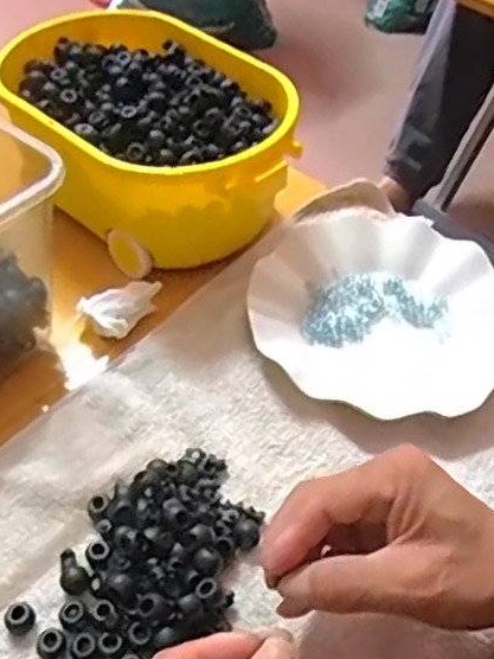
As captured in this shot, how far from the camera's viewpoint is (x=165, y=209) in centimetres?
52.9

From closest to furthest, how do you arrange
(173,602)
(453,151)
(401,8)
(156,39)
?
(173,602) < (156,39) < (453,151) < (401,8)

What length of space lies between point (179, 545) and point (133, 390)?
123 millimetres

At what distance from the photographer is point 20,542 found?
431mm

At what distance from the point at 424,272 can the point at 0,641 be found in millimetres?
383

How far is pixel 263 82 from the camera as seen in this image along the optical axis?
1.942 ft

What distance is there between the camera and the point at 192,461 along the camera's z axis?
18.18 inches

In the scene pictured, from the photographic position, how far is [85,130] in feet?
1.857

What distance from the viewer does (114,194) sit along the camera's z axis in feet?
1.741

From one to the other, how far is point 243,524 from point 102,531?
0.080 m

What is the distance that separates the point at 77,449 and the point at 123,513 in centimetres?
6.7

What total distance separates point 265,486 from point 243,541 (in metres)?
0.046

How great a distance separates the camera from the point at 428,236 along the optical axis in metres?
0.594

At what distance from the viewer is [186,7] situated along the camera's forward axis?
65.63 inches

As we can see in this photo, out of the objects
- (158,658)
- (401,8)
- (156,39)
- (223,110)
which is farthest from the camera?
(401,8)

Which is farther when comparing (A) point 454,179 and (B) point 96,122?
(A) point 454,179

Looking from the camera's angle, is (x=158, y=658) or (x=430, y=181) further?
(x=430, y=181)

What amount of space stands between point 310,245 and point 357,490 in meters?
0.272

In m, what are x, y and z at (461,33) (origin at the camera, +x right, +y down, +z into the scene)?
(0.333, -0.458, 1.253)

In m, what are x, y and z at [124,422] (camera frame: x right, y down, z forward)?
(-0.077, 0.059, 0.488)

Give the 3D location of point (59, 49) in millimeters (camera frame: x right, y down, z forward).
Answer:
(-150, -223, 632)

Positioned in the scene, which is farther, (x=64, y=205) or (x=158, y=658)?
(x=64, y=205)

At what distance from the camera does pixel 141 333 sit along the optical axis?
0.551 meters
